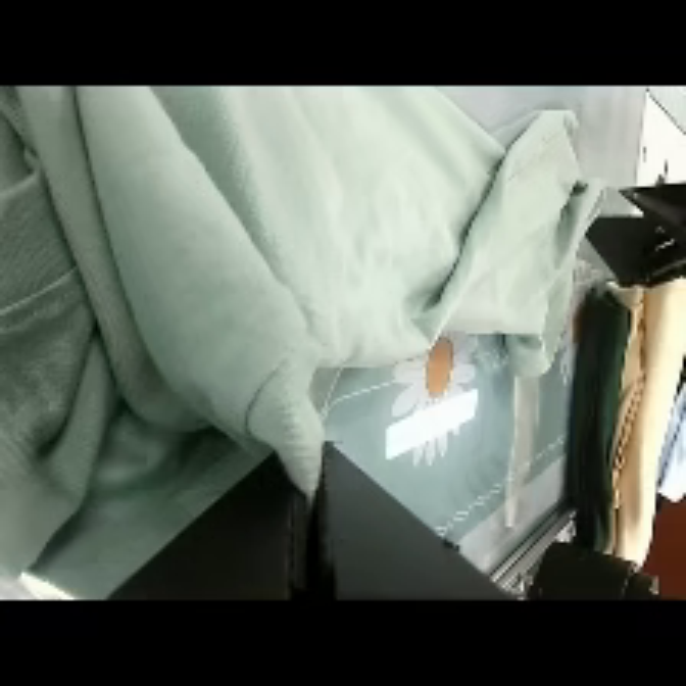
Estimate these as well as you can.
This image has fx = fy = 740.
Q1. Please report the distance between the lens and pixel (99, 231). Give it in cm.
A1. approximately 18.5 cm

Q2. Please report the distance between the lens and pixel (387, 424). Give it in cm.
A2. approximately 40.7 cm

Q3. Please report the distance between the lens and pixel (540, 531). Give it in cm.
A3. approximately 68.9 cm

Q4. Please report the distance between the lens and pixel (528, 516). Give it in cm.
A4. approximately 66.3 cm

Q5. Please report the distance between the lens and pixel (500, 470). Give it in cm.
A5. approximately 58.1 cm

